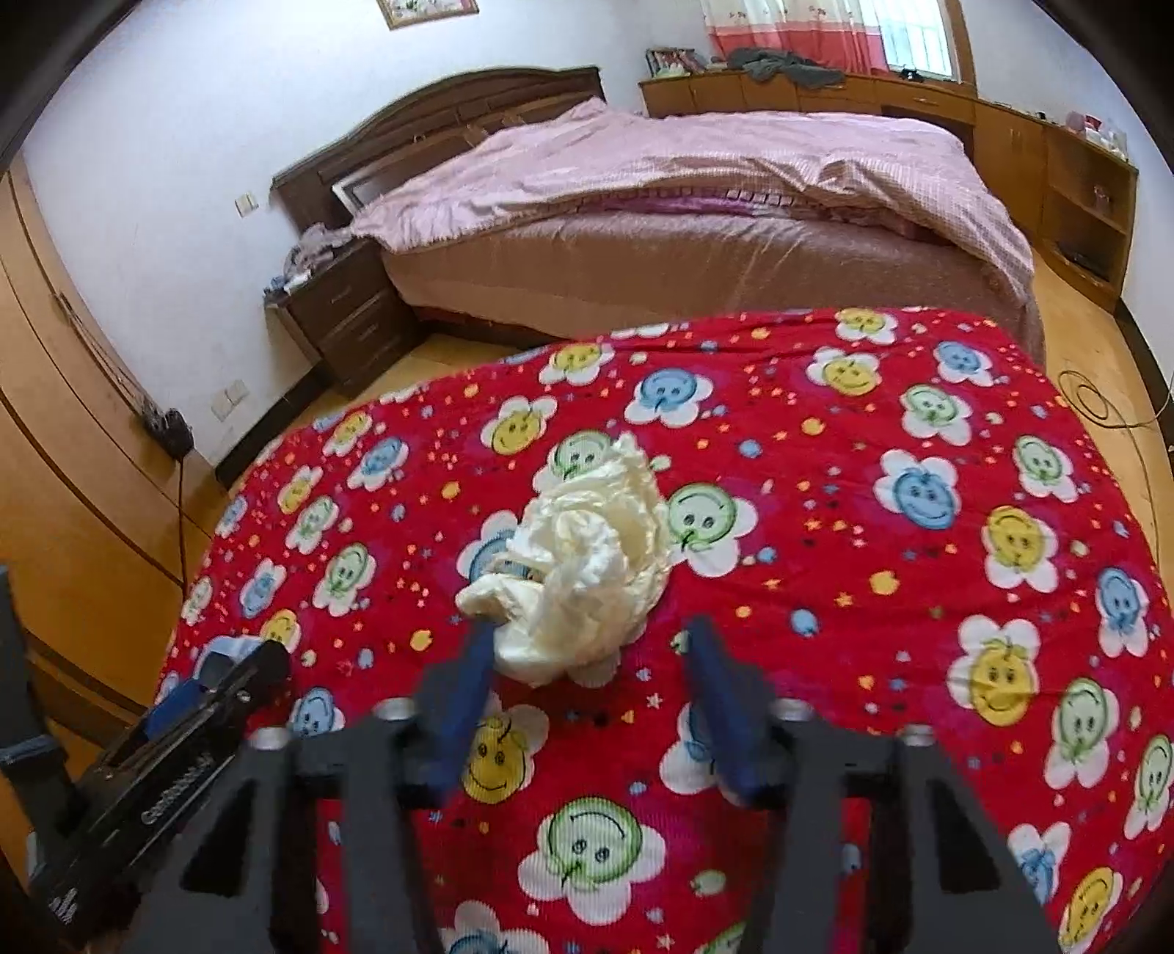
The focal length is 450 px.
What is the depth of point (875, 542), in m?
0.128
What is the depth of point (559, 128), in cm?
160.8
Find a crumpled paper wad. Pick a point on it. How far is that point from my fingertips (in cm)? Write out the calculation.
Where the fingertips would meet: pixel (592, 634), depth ≈ 12.9 cm
Crumpled paper wad: pixel (580, 580), depth ≈ 9.9 cm
Ahead = object depth − fingertip depth = 9.9 − 12.9 = -3.0 cm
Right of the fingertips ≈ -0.3 cm
Down from the fingertips ≈ -2.1 cm
Straight-line distance = √(ahead² + right² + down²) = √((-3.0)² + (-0.3)² + (-2.1)²) = 3.7 cm
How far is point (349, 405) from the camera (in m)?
1.526
